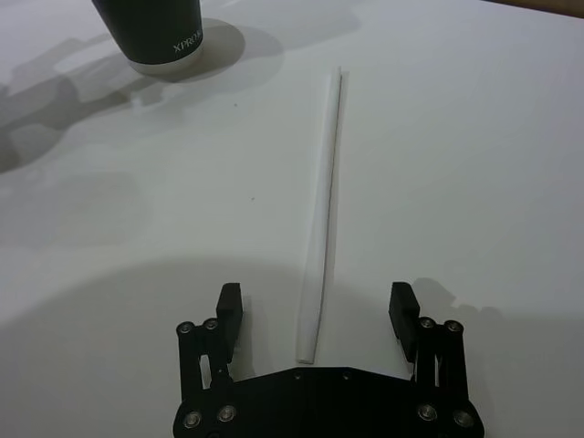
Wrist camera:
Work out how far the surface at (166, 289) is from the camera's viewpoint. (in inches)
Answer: Approx. 7.5 in.
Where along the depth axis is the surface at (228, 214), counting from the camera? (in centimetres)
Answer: Approx. 21.5 cm.
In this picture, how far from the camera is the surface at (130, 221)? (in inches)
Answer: Approx. 8.4 in.
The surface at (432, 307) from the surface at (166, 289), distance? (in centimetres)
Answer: Approx. 13.9 cm.
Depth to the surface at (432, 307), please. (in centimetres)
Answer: Approx. 18.4 cm.
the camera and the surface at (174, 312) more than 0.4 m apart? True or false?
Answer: False.
